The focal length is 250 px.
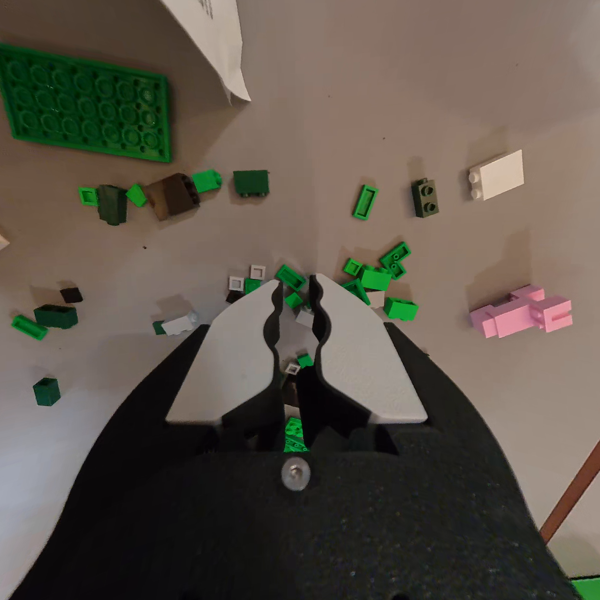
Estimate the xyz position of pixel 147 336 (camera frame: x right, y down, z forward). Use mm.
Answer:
(-95, 22, 156)

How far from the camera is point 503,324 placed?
14.7 centimetres

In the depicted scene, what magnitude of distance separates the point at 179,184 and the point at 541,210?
0.188 m

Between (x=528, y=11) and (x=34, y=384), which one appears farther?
(x=34, y=384)

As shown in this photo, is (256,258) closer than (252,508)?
No

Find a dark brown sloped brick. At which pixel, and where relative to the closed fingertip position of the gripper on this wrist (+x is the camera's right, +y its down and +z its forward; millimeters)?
(173,196), offset (-58, -39, -25)

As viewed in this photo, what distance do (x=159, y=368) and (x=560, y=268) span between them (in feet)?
0.707

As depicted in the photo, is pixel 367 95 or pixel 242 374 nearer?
pixel 242 374

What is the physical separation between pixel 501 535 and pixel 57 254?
19.8 centimetres

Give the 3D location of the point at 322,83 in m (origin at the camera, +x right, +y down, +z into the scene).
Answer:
(0.010, -0.096, 0.111)

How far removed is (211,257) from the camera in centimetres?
13.9

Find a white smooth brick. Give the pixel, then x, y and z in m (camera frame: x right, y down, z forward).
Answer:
[498, 175], at (0.096, -0.060, 0.121)

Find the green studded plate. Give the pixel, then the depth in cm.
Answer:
(87, 103), 10.6 cm

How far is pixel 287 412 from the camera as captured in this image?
18.6 cm

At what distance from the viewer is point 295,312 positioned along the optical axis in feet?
0.508

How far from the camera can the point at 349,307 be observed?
4.05 inches

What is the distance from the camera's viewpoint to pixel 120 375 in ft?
0.545

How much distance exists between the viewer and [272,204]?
13.0 cm

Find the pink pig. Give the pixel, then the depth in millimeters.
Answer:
(522, 311), 142 millimeters

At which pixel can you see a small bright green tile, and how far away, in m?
(293, 299), 0.147 m

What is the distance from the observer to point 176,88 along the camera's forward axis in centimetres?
10.9

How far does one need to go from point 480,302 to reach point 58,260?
0.244 m

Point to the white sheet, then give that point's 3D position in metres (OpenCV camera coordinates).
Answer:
(224, 58), at (-0.028, -0.089, 0.093)
